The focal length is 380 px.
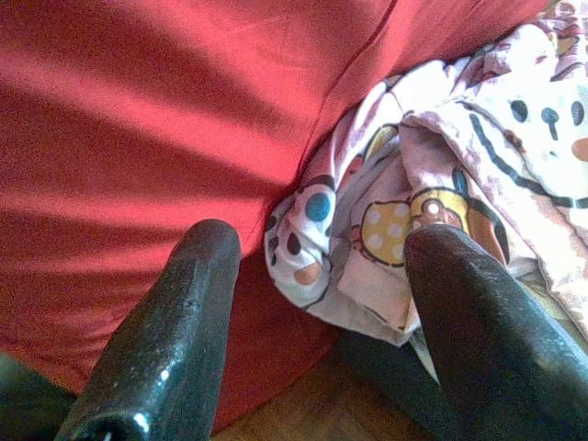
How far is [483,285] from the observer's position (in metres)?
0.070

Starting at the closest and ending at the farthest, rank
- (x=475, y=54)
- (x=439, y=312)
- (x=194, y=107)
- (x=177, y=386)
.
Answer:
(x=177, y=386), (x=439, y=312), (x=194, y=107), (x=475, y=54)

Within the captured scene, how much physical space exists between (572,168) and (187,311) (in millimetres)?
426

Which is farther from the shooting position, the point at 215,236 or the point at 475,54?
the point at 475,54

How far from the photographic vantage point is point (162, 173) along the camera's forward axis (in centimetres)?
18.7

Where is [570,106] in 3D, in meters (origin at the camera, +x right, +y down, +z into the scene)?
(0.284, -0.116, 0.376)

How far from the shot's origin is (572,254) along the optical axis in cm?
35.5

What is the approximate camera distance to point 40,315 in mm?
238

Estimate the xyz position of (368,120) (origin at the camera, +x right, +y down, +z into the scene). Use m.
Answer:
(0.080, -0.104, 0.393)

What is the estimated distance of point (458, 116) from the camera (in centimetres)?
36.9

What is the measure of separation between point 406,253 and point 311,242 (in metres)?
0.269

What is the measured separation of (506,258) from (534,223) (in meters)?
0.047

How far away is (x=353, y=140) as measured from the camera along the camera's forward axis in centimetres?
38.1

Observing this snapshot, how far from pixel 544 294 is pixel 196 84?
0.379 meters

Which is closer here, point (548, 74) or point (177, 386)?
point (177, 386)

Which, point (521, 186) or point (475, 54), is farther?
point (475, 54)

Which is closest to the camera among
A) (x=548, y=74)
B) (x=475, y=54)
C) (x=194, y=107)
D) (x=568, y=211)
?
(x=194, y=107)

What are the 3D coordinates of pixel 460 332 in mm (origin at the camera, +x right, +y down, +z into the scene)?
(33, 23, 74)

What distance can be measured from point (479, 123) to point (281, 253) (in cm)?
23.6

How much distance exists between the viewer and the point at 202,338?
0.066 meters

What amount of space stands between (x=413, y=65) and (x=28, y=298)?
46.7cm

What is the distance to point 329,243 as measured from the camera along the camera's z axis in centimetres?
41.0

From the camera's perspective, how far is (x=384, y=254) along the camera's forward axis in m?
0.369
